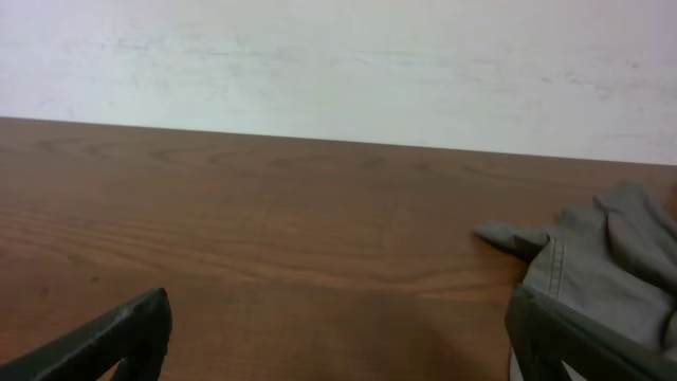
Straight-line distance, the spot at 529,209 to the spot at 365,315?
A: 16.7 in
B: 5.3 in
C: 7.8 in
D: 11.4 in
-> D
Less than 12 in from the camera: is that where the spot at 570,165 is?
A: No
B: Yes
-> A
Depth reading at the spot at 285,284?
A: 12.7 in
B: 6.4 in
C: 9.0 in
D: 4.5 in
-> A
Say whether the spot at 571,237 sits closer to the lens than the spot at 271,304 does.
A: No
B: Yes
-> A
